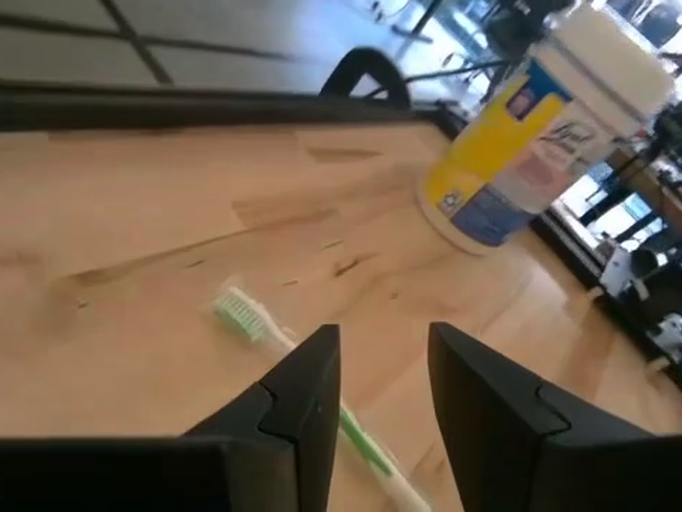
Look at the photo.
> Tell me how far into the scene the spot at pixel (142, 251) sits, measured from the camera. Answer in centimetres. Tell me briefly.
Maybe 24.8 centimetres.
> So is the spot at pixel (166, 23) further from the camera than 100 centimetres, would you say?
Yes
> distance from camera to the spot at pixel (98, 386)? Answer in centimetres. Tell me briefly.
I'd estimate 19.3 centimetres.
